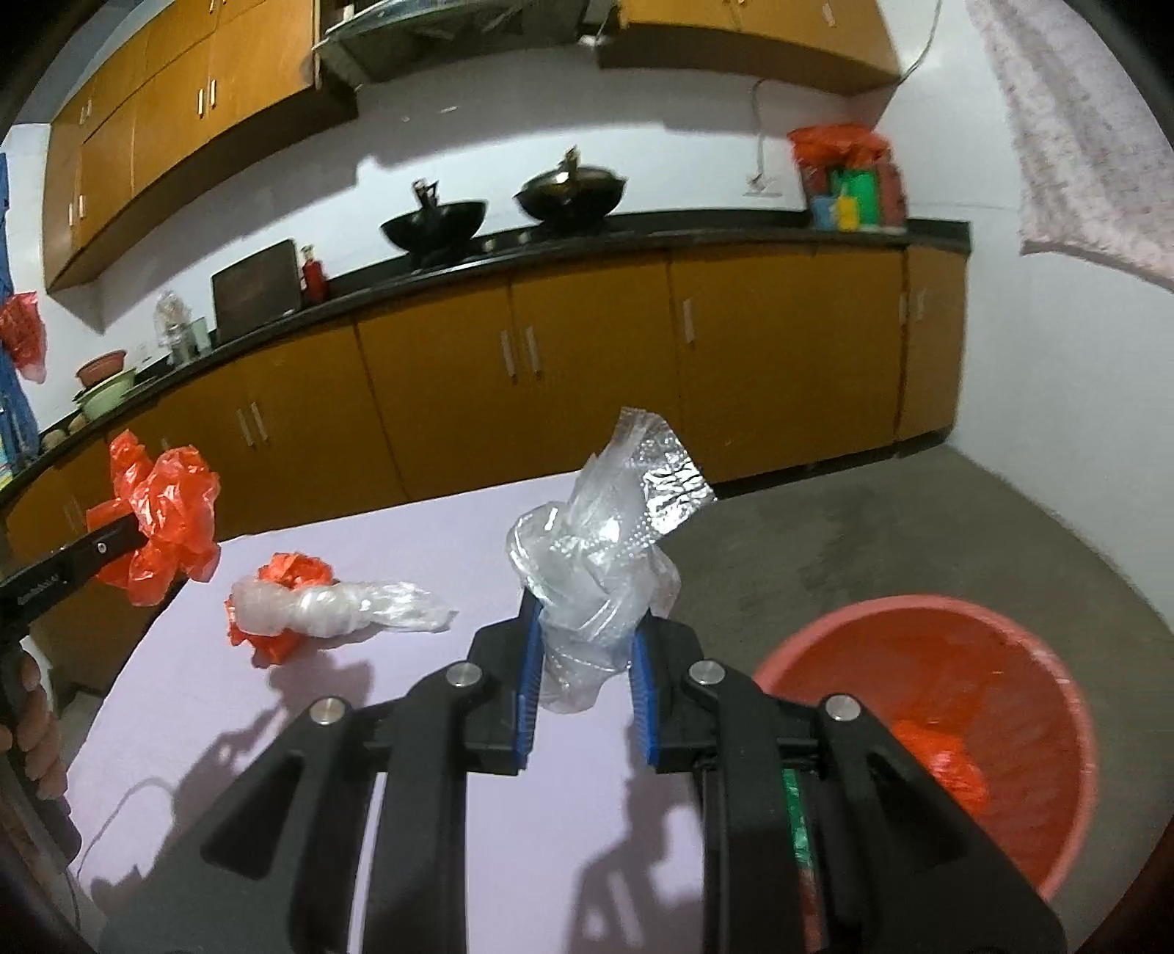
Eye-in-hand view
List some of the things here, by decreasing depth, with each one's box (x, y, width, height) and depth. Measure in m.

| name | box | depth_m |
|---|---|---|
| red bottle | [302, 246, 26, 58] | 1.250 |
| yellow container | [836, 189, 24, 43] | 1.189 |

